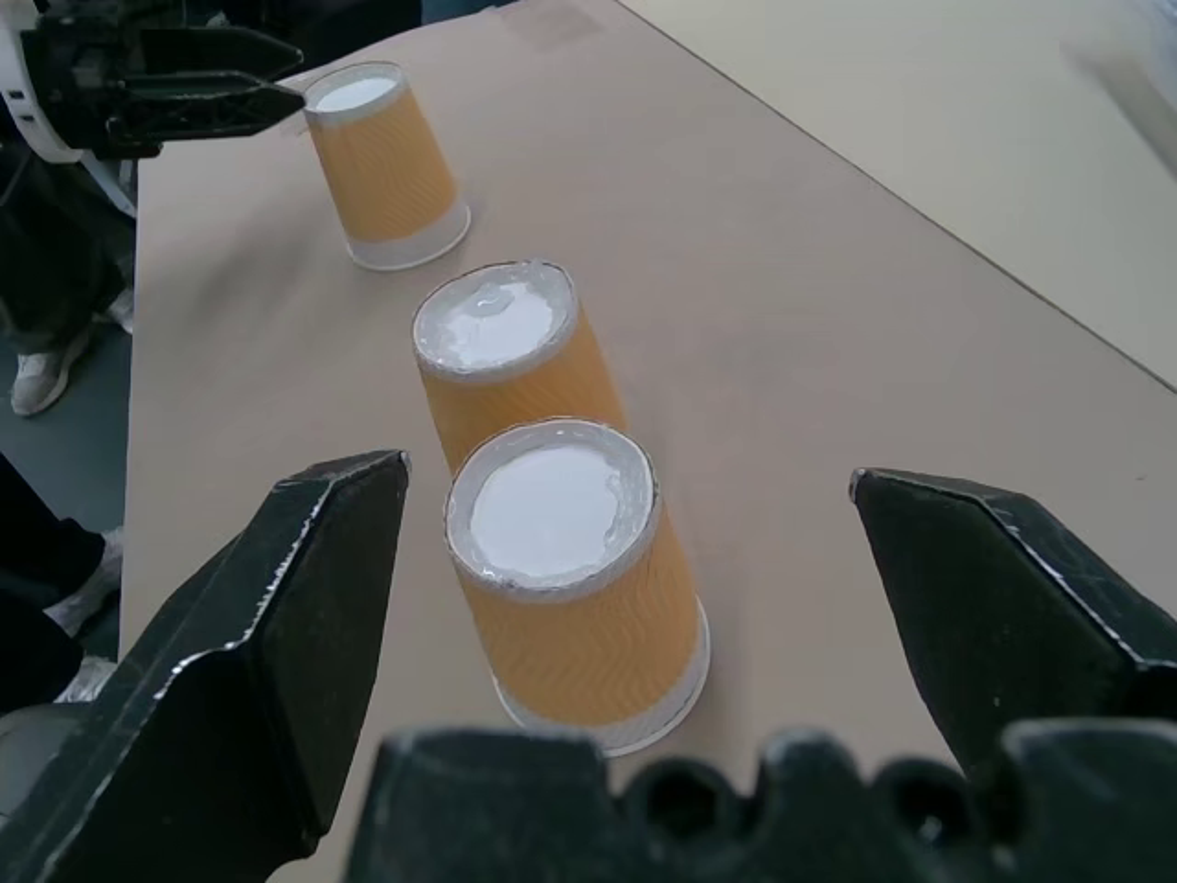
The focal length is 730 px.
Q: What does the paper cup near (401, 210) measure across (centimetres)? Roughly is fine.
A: 6 centimetres
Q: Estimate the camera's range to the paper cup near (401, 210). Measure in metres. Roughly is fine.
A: 0.37 metres
